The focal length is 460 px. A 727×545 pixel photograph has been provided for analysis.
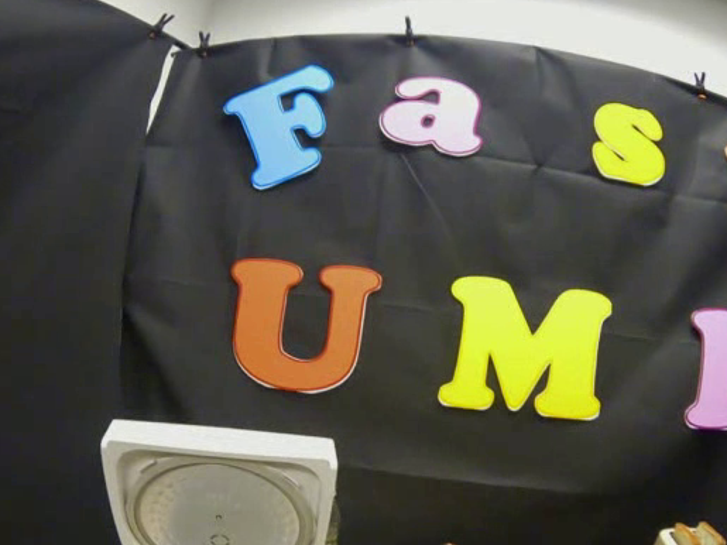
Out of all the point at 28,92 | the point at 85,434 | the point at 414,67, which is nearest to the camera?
the point at 28,92

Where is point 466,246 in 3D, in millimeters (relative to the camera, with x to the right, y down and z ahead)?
(200, -62, 869)

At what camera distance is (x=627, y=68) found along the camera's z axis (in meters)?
0.85

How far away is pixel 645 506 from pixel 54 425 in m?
1.25

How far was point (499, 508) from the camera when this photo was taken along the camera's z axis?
0.74 meters

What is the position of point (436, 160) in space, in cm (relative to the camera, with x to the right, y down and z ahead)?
(14.9, -26.6, 89.6)

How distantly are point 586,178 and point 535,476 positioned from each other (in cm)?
68.3

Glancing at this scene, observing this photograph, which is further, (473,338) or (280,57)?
(280,57)

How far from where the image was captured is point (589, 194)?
0.82 metres

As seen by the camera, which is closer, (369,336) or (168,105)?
(369,336)

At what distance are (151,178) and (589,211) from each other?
93.8 centimetres

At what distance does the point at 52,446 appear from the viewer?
2.200ft

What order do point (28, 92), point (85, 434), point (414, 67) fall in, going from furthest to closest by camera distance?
point (414, 67), point (85, 434), point (28, 92)

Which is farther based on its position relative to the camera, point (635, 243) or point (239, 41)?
point (239, 41)

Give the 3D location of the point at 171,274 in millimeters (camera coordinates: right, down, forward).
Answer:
(-410, -7, 910)

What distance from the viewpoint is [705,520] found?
63.1 centimetres

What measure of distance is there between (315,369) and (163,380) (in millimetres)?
347

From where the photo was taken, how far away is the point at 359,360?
855 millimetres

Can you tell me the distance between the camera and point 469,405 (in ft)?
2.64

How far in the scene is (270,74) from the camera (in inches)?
38.09

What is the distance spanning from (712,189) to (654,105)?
251 millimetres

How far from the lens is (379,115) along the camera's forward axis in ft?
3.04

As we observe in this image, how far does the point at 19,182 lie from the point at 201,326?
51.6cm
